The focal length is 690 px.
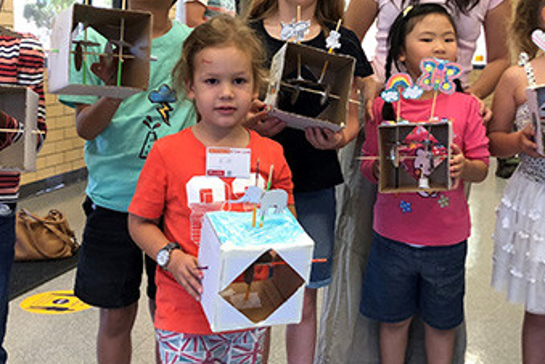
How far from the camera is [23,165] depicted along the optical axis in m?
1.39

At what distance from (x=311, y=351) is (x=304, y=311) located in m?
0.13

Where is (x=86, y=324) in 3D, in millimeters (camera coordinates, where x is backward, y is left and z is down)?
(-2774, 707, 543)

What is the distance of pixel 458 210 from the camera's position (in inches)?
69.8

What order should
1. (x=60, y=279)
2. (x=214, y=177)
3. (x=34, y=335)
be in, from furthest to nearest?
1. (x=60, y=279)
2. (x=34, y=335)
3. (x=214, y=177)

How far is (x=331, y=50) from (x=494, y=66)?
578 millimetres

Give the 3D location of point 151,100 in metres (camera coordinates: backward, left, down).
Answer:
(-1.65, 0.28, -0.19)

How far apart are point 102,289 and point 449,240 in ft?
2.86

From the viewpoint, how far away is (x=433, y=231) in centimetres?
175

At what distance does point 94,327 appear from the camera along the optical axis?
2742 millimetres

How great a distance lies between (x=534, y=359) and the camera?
70.8 inches

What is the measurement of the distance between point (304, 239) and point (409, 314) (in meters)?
0.80

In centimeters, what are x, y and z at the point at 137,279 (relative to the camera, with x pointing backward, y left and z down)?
(-178, 33, 24)

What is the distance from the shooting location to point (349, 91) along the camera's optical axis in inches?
60.3

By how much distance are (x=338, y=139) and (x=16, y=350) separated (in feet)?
5.12

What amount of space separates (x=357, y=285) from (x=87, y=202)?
79 cm

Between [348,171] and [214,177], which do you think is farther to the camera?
[348,171]

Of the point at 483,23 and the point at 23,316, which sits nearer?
the point at 483,23

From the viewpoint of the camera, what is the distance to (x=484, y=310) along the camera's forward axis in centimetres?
293

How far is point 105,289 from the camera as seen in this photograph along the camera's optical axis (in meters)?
1.73

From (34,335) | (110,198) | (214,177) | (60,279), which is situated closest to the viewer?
(214,177)

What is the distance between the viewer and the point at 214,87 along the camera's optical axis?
4.61 feet

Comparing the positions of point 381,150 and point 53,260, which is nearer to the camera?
point 381,150
